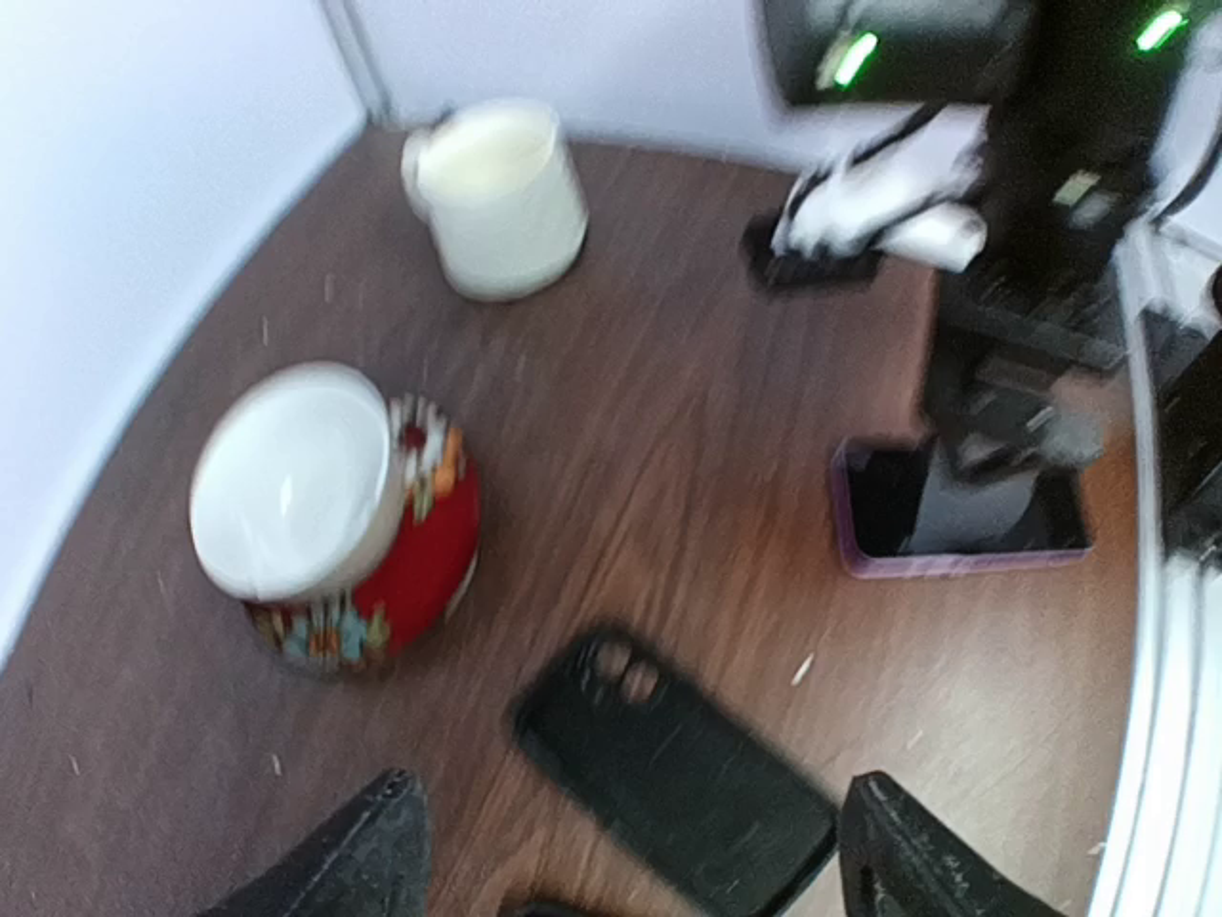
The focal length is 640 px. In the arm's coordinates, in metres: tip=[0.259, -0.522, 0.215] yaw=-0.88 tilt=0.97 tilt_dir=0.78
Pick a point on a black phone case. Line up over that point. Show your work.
Black phone case: at (690, 791)
Spot straight below the gripper: (687, 820)
Offset right in the picture ~ 0.000 m
Offset up in the picture ~ 0.013 m
Picture right, in the arm's axes = (cos(yaw), sin(yaw)) = (cos(-0.88), sin(-0.88)) = (0.637, -0.771)
Picture up, in the arm's axes = (-sin(yaw), cos(yaw)) = (0.771, 0.637)
Move = offset right * picture right + offset up * picture up = 0.000 * (0.637, -0.771) + 0.013 * (0.771, 0.637) = (0.010, 0.008) m
Target = tip + move = (0.259, -0.522) + (0.010, 0.008) = (0.269, -0.514) m
Length of the move = sqrt(0.010**2 + 0.008**2) = 0.013 m
Already lined up (within 0.02 m)? 0.013 < 0.02, so yes
